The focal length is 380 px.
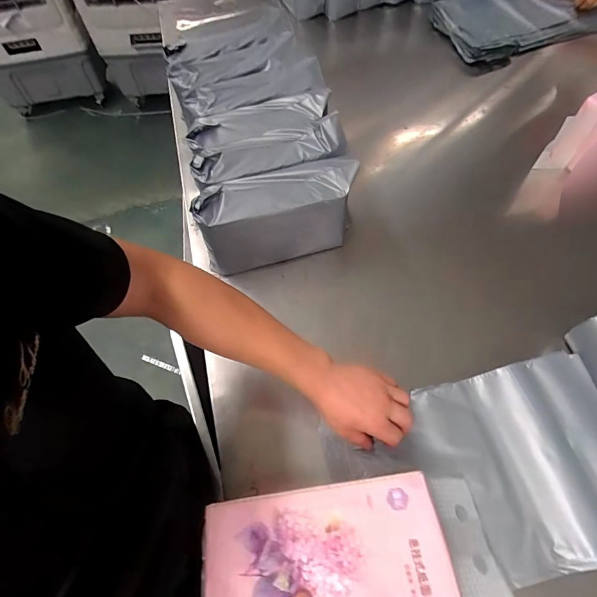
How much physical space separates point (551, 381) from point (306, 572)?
420 mm

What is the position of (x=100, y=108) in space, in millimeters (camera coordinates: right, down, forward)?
(-1169, -1123, 2274)

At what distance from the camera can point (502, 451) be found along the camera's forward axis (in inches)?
20.43

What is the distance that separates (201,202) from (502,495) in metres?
0.57

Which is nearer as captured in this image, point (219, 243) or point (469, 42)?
point (219, 243)

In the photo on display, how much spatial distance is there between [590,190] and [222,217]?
0.76m

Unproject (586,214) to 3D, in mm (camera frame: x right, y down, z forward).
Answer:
(620, -181, 828)

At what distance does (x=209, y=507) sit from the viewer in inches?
16.79

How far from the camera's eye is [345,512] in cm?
41.1

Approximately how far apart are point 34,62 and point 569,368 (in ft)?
9.37

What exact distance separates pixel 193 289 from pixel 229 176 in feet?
0.91

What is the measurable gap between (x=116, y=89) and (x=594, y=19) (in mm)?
2208

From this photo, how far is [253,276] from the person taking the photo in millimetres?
684

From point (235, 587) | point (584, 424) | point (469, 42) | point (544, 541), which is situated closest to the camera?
point (235, 587)

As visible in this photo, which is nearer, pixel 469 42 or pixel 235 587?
pixel 235 587

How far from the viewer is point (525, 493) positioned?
493mm

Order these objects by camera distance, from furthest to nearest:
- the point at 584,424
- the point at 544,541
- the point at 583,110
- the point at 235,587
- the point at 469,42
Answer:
the point at 469,42 → the point at 583,110 → the point at 584,424 → the point at 544,541 → the point at 235,587

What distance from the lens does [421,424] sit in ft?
1.76

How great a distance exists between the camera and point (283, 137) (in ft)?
2.15

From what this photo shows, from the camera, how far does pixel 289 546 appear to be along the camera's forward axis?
0.40 metres

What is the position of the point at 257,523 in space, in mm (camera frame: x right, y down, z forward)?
(-44, 240, 411)

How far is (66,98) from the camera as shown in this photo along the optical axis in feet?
7.43

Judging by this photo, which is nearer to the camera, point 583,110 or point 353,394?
point 353,394
